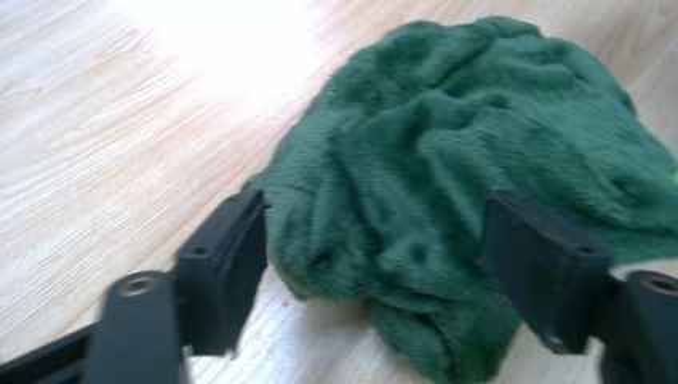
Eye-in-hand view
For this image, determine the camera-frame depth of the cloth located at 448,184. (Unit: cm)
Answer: 12.1 cm
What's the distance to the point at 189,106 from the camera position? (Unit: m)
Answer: 0.210 m
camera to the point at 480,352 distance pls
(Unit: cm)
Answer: 11.5 cm
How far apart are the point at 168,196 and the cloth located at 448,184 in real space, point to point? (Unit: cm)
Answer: 14.0 cm
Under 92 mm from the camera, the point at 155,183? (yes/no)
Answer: no
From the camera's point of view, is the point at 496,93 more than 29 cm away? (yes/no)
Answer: no
